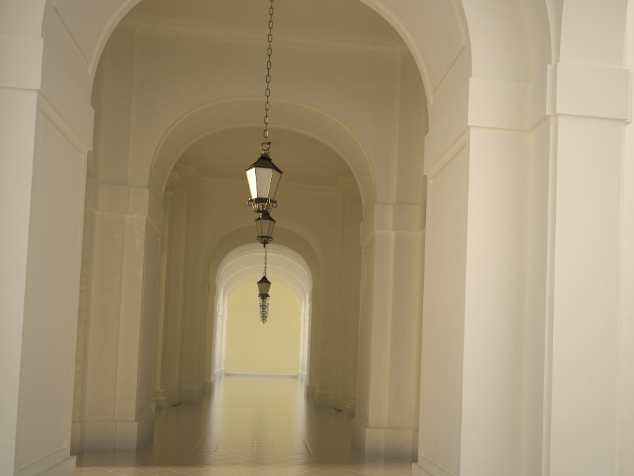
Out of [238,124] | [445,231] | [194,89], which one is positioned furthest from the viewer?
[238,124]

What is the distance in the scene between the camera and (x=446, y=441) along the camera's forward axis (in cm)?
529

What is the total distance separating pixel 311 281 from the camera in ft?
77.0

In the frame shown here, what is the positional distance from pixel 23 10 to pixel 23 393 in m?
3.09

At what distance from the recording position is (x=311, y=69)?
1023cm

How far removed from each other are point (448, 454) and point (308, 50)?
7181mm

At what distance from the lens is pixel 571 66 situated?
5.14m

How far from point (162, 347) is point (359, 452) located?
8096 mm

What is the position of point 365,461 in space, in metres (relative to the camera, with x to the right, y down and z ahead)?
(0.71, 3.27, 8.52)

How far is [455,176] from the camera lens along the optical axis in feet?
18.8

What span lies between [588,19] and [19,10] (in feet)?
15.2

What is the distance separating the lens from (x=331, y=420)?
13.8 metres

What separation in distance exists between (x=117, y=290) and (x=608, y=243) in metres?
6.92

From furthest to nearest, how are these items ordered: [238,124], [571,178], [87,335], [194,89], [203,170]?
[203,170], [238,124], [194,89], [87,335], [571,178]

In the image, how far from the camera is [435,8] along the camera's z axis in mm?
6158

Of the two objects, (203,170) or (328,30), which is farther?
(203,170)

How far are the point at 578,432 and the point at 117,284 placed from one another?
693 centimetres

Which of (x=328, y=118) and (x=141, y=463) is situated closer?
(x=141, y=463)

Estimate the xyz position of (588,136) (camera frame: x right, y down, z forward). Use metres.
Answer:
(2.22, -0.82, 5.08)

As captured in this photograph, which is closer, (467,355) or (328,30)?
(467,355)

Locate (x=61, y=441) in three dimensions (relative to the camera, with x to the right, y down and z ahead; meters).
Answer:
(-2.47, 1.95, 5.67)

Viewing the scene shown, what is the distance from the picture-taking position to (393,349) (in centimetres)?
940

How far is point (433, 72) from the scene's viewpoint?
6614 millimetres
